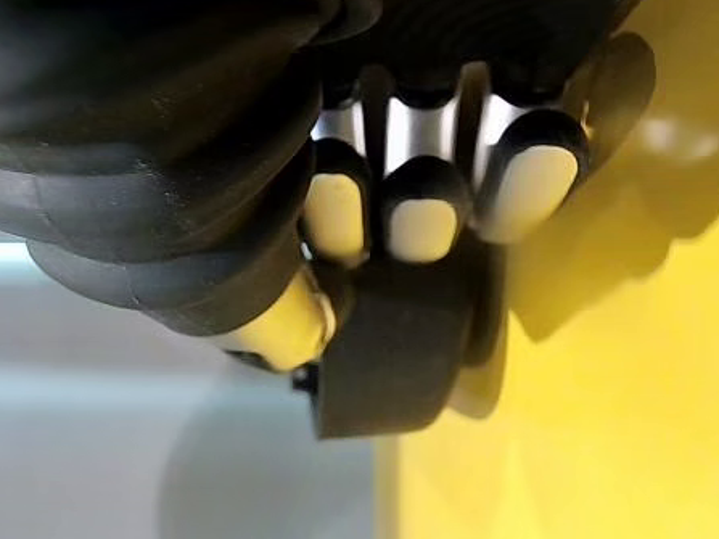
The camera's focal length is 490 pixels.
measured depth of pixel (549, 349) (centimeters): 13.7
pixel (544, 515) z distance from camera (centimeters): 14.0
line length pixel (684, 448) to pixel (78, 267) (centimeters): 11.3
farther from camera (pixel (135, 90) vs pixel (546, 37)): pixel (546, 37)
